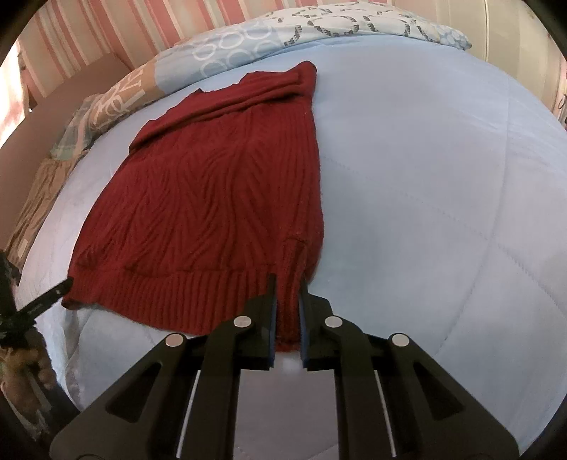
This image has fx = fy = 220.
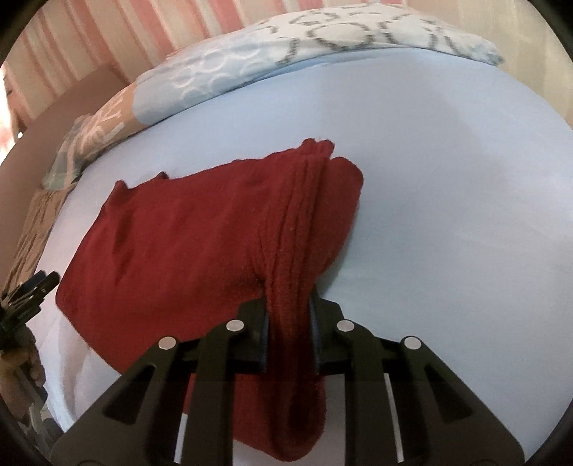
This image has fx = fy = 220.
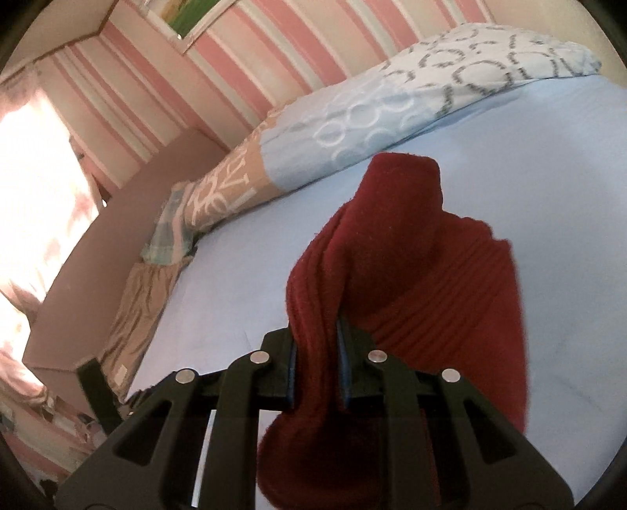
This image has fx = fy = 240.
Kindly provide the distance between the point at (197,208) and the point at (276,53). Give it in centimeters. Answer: approx 109.7 centimeters
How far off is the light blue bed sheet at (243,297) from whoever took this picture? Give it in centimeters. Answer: 51.7 centimeters or so.
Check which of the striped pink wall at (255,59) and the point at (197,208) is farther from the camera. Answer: Farther: the striped pink wall at (255,59)
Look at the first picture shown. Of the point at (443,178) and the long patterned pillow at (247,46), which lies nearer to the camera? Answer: Closer: the point at (443,178)
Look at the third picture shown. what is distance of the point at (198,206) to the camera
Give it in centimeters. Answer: Maybe 92.3 centimeters.
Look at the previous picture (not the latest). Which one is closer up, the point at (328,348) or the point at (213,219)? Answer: The point at (328,348) is closer to the camera.
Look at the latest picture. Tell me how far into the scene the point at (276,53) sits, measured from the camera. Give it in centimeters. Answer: Approximately 111.9 centimeters.
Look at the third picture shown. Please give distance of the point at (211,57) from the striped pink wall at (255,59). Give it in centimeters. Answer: roughly 33.6 centimeters
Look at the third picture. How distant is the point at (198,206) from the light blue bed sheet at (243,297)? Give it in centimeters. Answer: Best guess: 59.7 centimeters.
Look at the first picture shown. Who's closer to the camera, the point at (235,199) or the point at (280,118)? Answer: Going with the point at (235,199).
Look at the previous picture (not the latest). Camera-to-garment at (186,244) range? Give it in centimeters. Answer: It's roughly 18.6 centimeters from the lens.
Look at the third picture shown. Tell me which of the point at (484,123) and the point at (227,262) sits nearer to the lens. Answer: The point at (484,123) is nearer the lens.
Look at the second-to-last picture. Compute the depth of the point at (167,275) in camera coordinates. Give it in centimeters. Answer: About 17.4 centimeters from the camera.
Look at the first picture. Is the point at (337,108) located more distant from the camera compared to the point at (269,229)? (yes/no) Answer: Yes.
